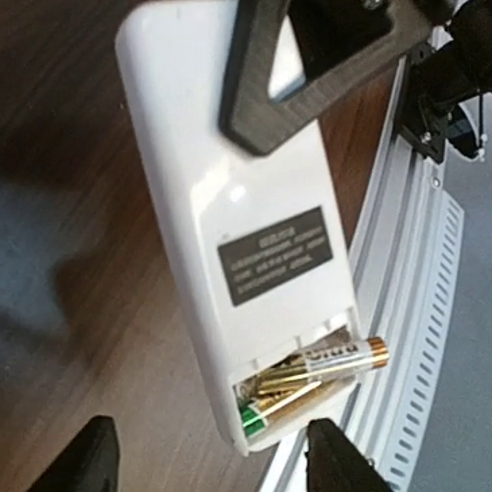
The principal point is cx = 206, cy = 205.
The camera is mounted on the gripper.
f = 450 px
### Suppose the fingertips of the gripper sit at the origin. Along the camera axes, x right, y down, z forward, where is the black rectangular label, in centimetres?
(2.0, -4.0, 3.0)

